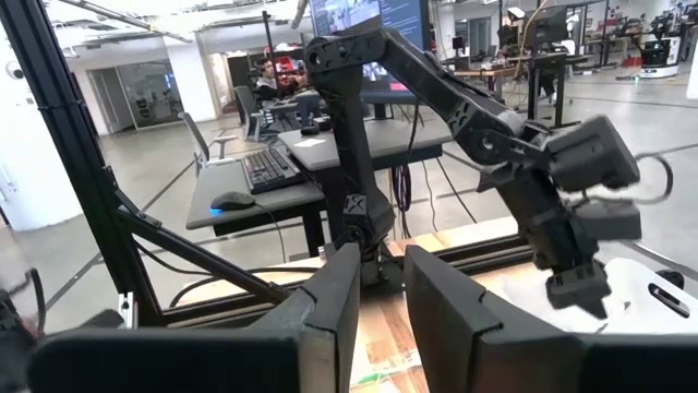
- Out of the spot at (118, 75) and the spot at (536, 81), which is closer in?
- the spot at (536, 81)
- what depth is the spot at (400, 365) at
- ~18.5 in
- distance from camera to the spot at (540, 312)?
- ~20.3 in
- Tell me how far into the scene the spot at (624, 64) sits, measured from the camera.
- ~217.3 in
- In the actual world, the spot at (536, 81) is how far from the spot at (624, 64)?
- ~97.1 in
